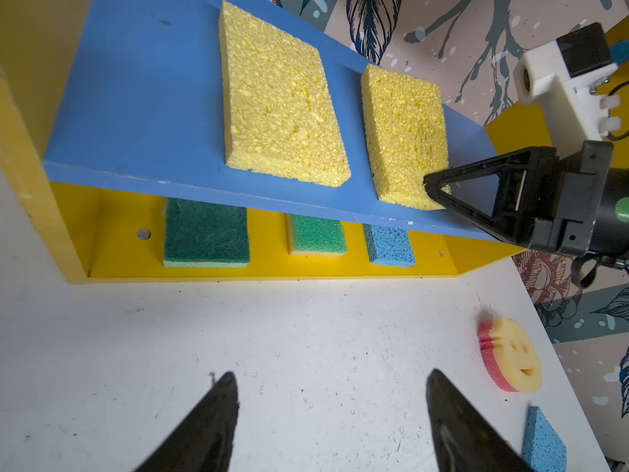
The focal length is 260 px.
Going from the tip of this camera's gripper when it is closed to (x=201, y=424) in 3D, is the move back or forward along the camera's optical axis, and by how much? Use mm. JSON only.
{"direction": "back", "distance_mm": 23}

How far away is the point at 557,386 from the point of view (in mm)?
492

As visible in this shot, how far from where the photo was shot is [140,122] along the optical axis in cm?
13.3

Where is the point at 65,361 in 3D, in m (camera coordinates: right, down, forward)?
(-0.169, 0.080, 0.194)

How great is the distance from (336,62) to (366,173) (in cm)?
12.4

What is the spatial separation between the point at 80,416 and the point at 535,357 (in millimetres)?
577

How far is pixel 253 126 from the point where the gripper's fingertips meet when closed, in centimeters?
12.3

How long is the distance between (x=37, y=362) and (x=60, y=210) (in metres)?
0.120

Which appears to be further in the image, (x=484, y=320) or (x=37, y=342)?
(x=484, y=320)

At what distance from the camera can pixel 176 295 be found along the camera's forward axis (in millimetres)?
242

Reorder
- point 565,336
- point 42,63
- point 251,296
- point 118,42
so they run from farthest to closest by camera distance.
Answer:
1. point 565,336
2. point 251,296
3. point 118,42
4. point 42,63

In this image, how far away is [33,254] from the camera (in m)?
0.208

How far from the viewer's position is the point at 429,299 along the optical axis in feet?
1.336

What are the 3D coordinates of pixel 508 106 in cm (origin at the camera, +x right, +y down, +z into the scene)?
(50.0, -31.1, 64.2)

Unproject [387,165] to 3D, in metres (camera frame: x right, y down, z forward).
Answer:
(0.057, -0.051, 0.200)

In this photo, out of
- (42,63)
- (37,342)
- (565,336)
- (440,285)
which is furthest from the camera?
(565,336)

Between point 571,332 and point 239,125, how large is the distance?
31.84 inches

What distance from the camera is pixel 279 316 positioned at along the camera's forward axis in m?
0.280

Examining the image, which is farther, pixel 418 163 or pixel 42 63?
pixel 418 163

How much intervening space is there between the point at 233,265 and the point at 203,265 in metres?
0.026

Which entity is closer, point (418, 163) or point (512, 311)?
point (418, 163)

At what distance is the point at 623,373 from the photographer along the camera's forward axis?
0.504 meters

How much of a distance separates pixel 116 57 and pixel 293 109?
9.3 cm

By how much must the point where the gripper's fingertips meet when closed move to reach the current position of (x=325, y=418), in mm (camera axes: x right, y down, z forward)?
(6, 118, 166)

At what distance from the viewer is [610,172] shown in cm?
16.4

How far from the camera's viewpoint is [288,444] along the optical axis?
0.238 m

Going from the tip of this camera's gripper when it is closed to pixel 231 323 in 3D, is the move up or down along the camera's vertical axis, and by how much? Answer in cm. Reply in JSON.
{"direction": "down", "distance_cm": 2.8}
